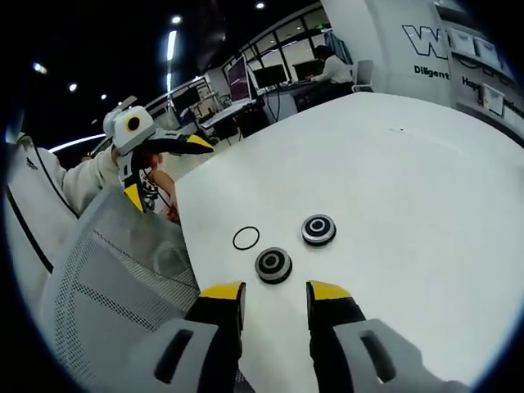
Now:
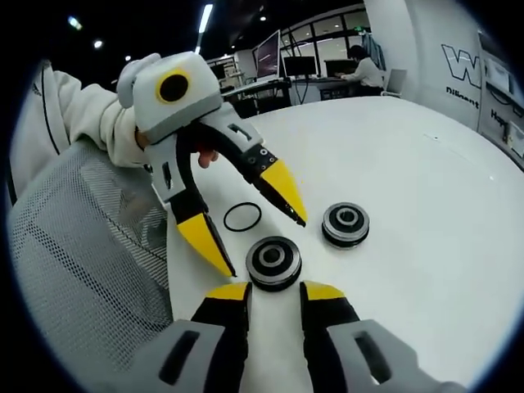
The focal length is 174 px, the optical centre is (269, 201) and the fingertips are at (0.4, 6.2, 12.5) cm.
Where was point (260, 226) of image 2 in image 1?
[260, 242]
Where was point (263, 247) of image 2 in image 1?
[264, 256]
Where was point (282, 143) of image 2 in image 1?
[264, 166]
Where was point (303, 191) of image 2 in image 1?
[286, 210]
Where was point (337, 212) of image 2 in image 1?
[310, 223]
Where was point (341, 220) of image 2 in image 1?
[313, 229]
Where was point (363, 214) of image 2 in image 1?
[329, 221]
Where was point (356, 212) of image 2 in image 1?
[324, 220]
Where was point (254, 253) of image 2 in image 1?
[259, 261]
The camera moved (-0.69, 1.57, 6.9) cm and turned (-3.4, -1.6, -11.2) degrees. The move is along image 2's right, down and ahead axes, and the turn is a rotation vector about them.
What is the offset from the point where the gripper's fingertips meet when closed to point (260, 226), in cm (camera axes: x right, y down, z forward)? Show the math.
Match in image 1: (260, 242)
Lens distortion: small
Without the rotation = (260, 242) rotated by (3.4, 1.6, 11.2) degrees = (258, 229)
Parallax in y = 229 - 226 = 3 px, too small to triangulate
Depth by eye ≈ 17.5 cm
Right of the camera = (x - centre x) * depth / focal length = (260 - 269) * 17.5 / 174 = -0.9 cm
Down from the camera = (y - centre y) * depth / focal length = (226 - 201) * 17.5 / 174 = 2.5 cm
From the fingertips = (right, down, depth) - fingertips = (-0.9, 2.5, 17.5) - (0.4, 6.2, 12.5) = (-1.3, -3.7, 5.0) cm
Would closing now pinch that exact spot? no
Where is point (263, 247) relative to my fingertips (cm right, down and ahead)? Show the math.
Match in image 1: (264, 256)
Lens distortion: small
Without the rotation = (264, 256) rotated by (3.4, 1.6, 11.2) degrees = (259, 243)
Parallax in x = 259 - 263 = -4 px, too small to triangulate
Depth by eye ≈ 13.2 cm
Right of the camera = (x - centre x) * depth / focal length = (263 - 269) * 13.2 / 174 = -0.5 cm
Down from the camera = (y - centre y) * depth / focal length = (247 - 201) * 13.2 / 174 = 3.5 cm
From the fingertips = (right, down, depth) - fingertips = (-0.5, 3.5, 13.2) - (0.4, 6.2, 12.5) = (-0.9, -2.7, 0.7) cm
Would closing now pinch that exact spot? no
